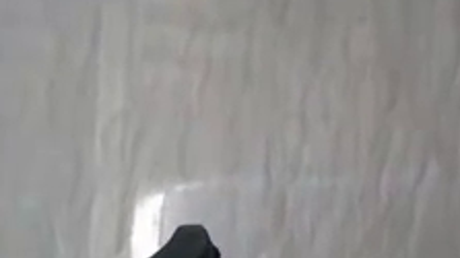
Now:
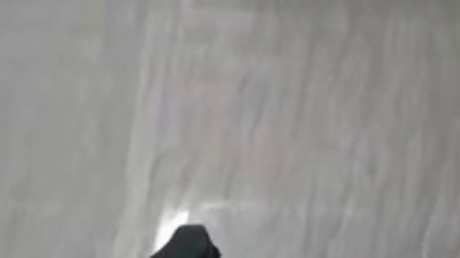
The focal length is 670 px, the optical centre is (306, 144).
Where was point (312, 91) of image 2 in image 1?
[259, 43]
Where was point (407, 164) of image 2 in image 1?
[360, 107]
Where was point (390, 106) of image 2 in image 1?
[339, 51]
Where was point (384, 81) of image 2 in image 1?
[331, 26]
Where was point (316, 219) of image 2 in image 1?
[274, 170]
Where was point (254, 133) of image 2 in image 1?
[204, 89]
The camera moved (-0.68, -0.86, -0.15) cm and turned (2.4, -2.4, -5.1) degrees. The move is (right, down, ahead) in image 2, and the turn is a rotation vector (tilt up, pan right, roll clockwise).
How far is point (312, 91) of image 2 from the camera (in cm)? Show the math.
In image 1: (259, 43)
Lens distortion: small
Without the rotation = (259, 43) rotated by (-2.4, 2.4, 5.1) degrees = (295, 69)
Shift in y = 69 - 91 = -22 px
Pixels from centre = 69 - 144 = -75 px
Depth = (focal length × move down - pixels from centre × move ahead) / shift = (670 × (-0.86) - (-75) × (-0.15)) / (-22) = (-576.2 - 11.25) / (-22) = -587.45 / (-22) = 26.7 cm
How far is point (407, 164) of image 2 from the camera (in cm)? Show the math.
In image 1: (360, 107)
Lens distortion: small
Without the rotation = (360, 107) rotated by (-2.4, 2.4, 5.1) degrees = (390, 141)
Shift in y = 141 - 164 = -23 px
Pixels from centre = 141 - 144 = -3 px
Depth = (focal length × move down - pixels from centre × move ahead) / shift = (670 × (-0.86) - (-3) × (-0.15)) / (-23) = (-576.2 - 0.45) / (-23) = -576.65 / (-23) = 25.1 cm
